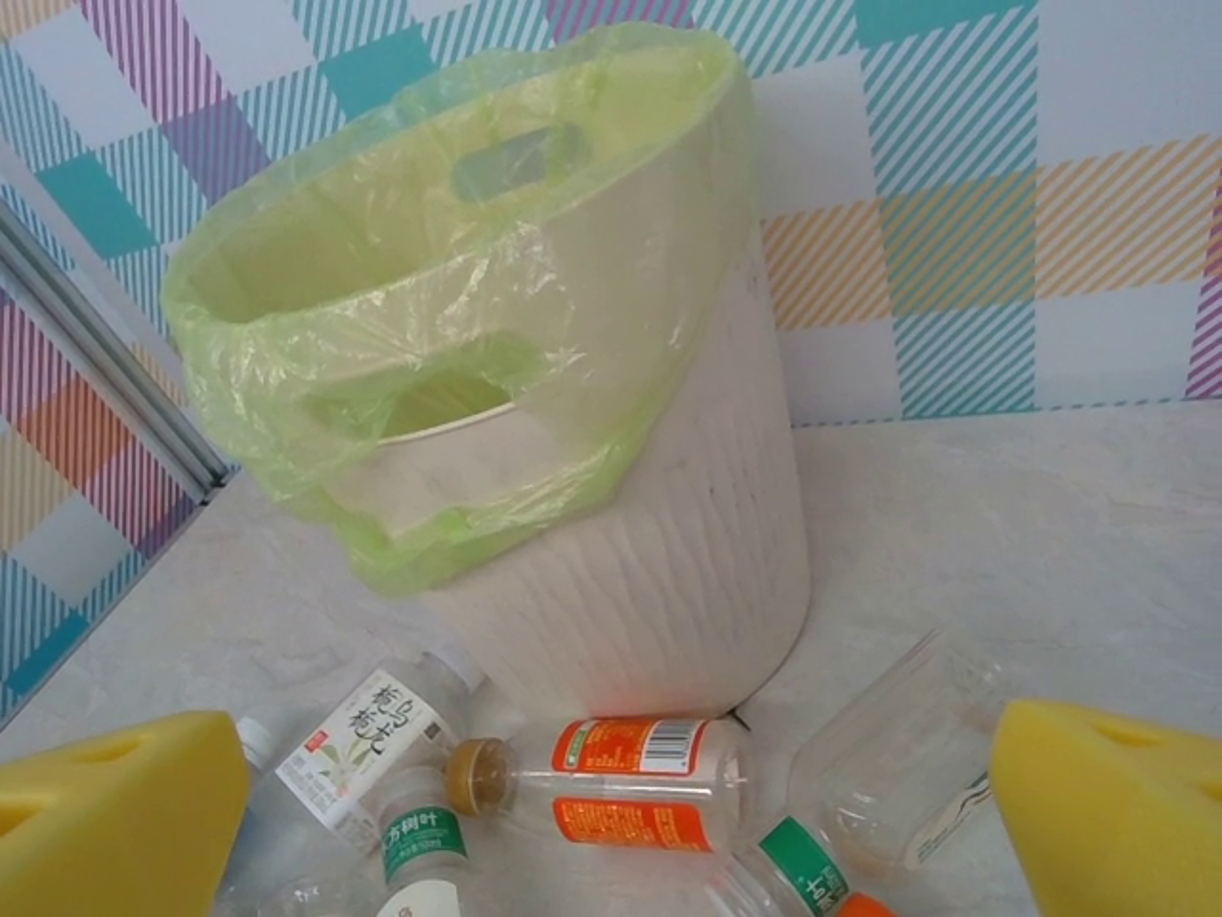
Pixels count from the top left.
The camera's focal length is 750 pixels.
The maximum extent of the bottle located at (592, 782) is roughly 157 millimeters.
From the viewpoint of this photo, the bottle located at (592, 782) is 351 millimeters away.
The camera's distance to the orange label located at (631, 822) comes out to 341 millimeters.
